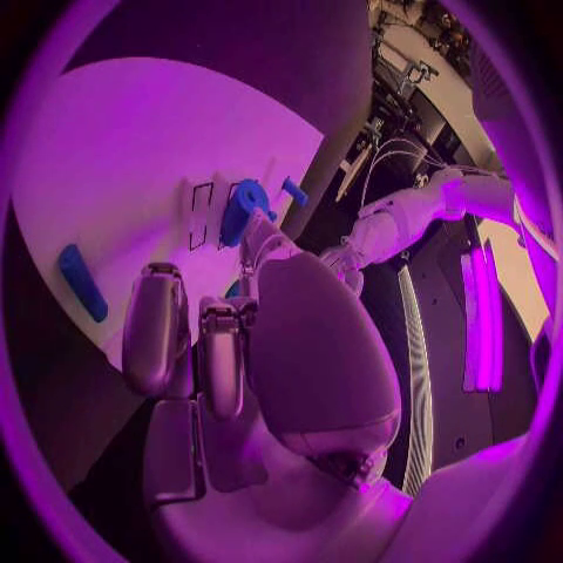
From where the picture was taken, pixel [260, 181] is about 0.186 meters away.
Of pixel [392, 275] and pixel [202, 272], the camera is closer to pixel [202, 272].
The camera is separated from pixel [270, 137] by 0.146 meters.
Measured from the camera, pixel [223, 202] is 0.131 meters away.
From the viewpoint of this photo, pixel [312, 110] is 0.172 meters away.
From pixel [260, 181] to pixel [202, 272] it is 0.125 meters.
The range from the camera to pixel [173, 257] is 0.133 meters.
The Euclidean distance from pixel [270, 137] to pixel [312, 110] measures 0.094 meters.
